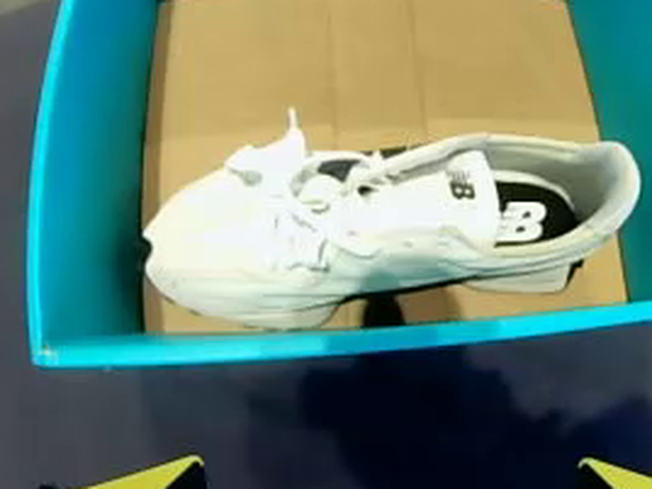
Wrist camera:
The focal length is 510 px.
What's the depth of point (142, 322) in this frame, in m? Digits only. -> 0.343
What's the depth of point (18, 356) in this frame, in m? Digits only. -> 0.343
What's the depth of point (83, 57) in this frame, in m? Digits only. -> 0.262
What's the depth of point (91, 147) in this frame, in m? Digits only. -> 0.277
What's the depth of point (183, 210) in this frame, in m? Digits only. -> 0.295
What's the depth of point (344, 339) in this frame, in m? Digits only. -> 0.204
